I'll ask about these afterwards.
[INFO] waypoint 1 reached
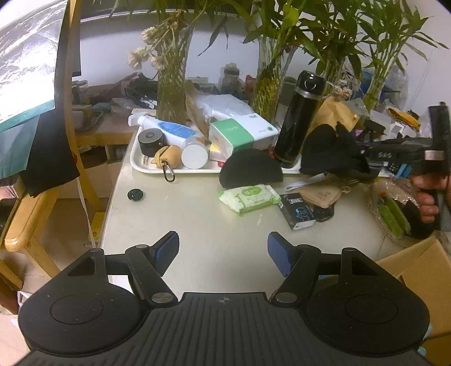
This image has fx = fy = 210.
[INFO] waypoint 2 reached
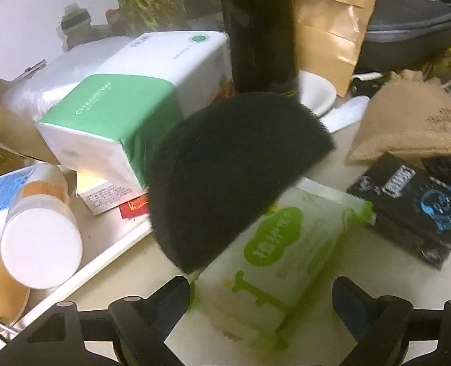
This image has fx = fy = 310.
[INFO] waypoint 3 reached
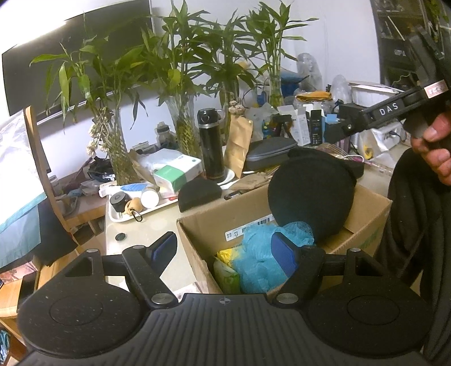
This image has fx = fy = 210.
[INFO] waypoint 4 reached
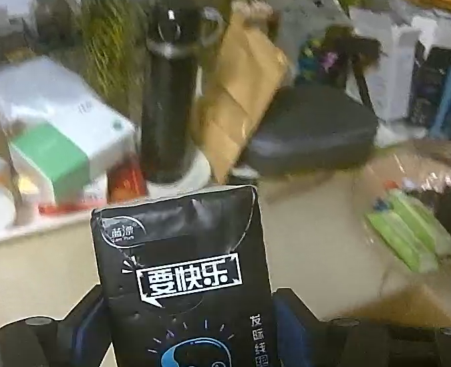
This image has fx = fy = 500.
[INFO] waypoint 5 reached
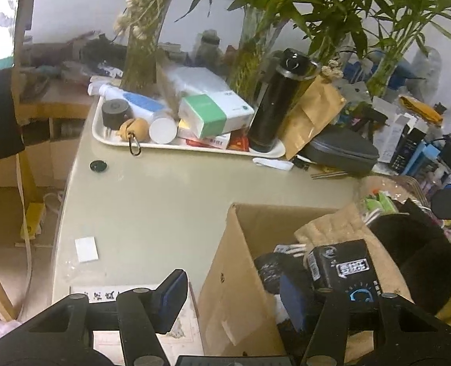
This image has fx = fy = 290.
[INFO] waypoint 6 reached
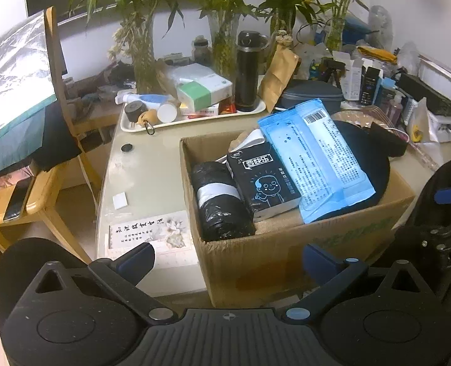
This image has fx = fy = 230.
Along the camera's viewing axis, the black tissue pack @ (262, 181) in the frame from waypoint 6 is 8 inches out.
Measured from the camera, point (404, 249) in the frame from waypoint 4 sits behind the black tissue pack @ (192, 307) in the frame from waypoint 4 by 17 inches.
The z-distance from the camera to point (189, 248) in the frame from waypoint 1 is 12 inches.
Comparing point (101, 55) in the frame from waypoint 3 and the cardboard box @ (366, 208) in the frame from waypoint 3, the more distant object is point (101, 55) in the frame from waypoint 3.
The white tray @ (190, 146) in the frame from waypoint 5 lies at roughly 23 inches from the camera.
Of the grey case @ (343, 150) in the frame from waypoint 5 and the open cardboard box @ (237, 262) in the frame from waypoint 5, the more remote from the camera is the grey case.
